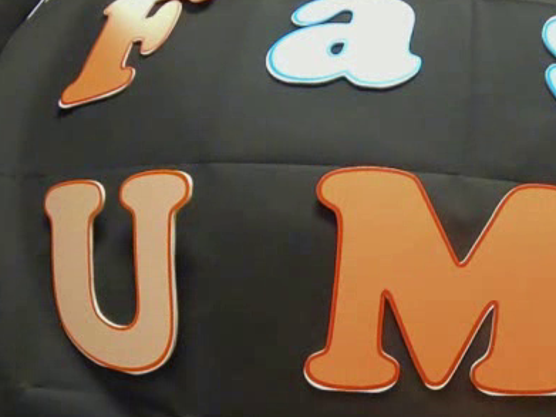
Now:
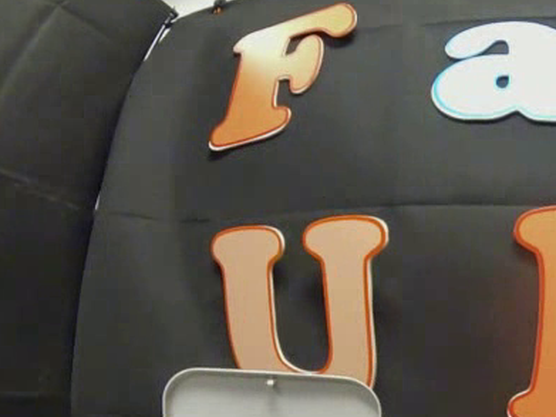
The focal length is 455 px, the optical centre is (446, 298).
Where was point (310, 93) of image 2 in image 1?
[157, 54]
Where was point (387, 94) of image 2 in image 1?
[226, 57]
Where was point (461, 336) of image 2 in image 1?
[259, 295]
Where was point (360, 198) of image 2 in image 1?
[179, 155]
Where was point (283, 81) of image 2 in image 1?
[136, 43]
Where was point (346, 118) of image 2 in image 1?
[183, 79]
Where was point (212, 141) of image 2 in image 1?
[62, 99]
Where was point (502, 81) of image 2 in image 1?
[337, 48]
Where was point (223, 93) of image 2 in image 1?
[83, 53]
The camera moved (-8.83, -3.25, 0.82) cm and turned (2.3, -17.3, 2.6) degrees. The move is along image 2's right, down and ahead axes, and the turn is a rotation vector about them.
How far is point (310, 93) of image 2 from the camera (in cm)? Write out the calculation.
Match in image 1: (157, 54)
Lens distortion: too large to triangulate
Estimated depth ~ 71.5 cm
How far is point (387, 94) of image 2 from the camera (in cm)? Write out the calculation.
Match in image 1: (226, 57)
Lens distortion: too large to triangulate
Estimated depth ~ 67.8 cm
